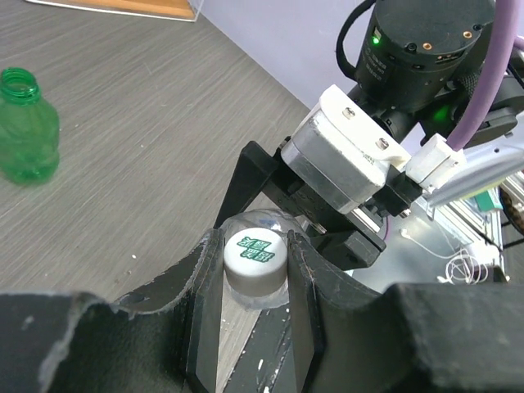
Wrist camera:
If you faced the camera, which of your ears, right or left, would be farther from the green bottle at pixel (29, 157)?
left
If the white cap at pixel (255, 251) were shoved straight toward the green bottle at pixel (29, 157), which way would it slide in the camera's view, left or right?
left
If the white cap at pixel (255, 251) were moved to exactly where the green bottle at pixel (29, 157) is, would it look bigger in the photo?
no
